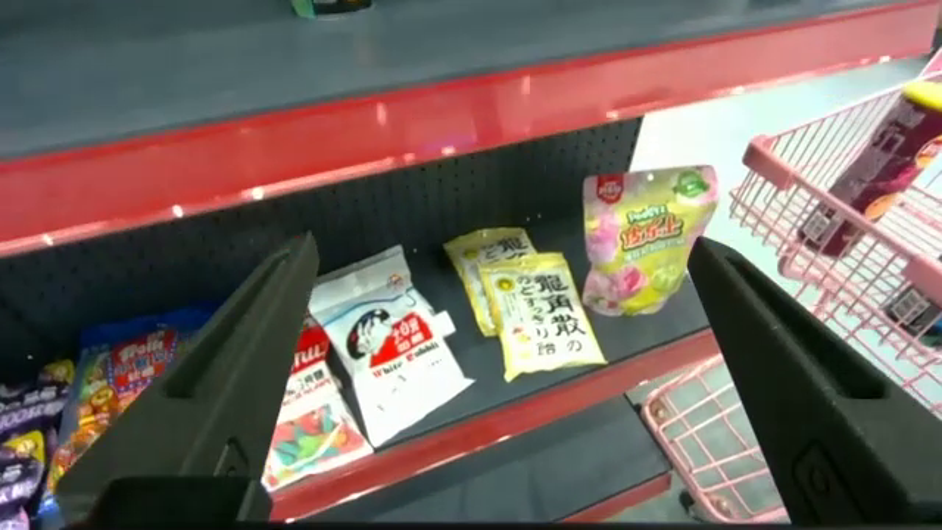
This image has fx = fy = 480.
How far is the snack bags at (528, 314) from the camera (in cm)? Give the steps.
True size ≈ 12.0 cm
Endpoints: (497, 322), (580, 302)
Size in pixels = √((580 − 497)² + (322 − 302)²) = 85 px
Depth = focal length × true size ÷ size in pixels = 480 × 12.0 ÷ 85 = 67.8 cm
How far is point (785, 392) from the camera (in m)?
0.091
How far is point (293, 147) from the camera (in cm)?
24.7
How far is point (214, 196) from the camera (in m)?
0.242
